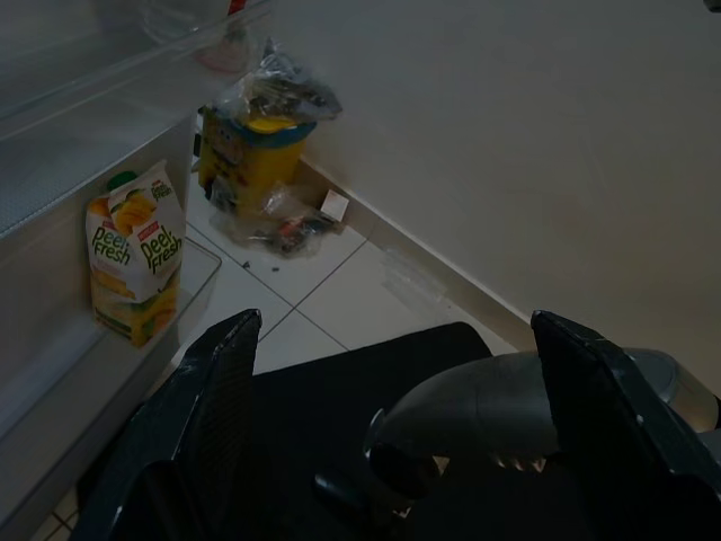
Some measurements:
In the depth comparison of point (157, 112) and point (427, 452), the closer one is point (157, 112).
The camera sees point (188, 515) at a depth of 7cm.
The vector from point (56, 460) to point (194, 282) has a length of 24cm.
The distance from the camera to point (56, 460) is 46cm.
For point (684, 454) versus point (170, 187), closer to the camera is point (684, 454).
From point (684, 454) to point (427, 452) it is 47cm.
